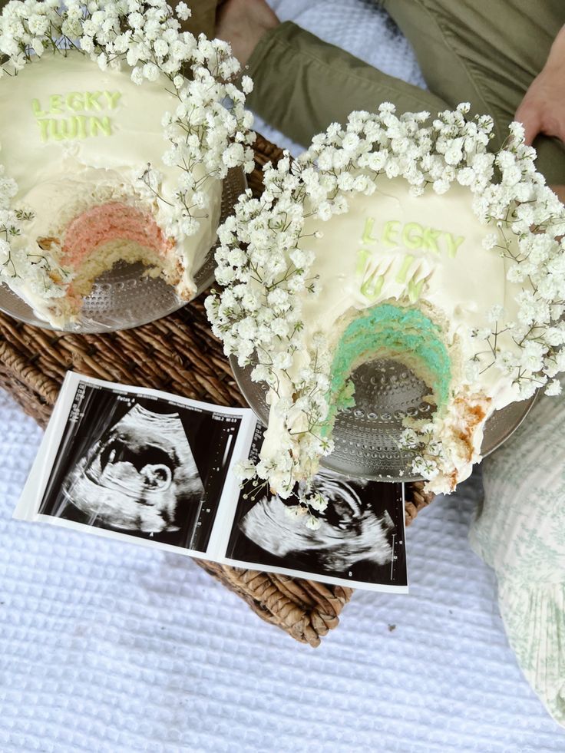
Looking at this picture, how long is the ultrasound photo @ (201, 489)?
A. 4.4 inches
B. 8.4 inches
B. 8.4 inches
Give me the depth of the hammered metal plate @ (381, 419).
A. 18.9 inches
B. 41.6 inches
A. 18.9 inches
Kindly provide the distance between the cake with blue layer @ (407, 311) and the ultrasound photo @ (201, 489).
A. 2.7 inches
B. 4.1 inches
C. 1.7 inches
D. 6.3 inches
D. 6.3 inches
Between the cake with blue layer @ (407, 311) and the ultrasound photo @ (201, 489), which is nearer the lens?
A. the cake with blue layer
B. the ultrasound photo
A. the cake with blue layer
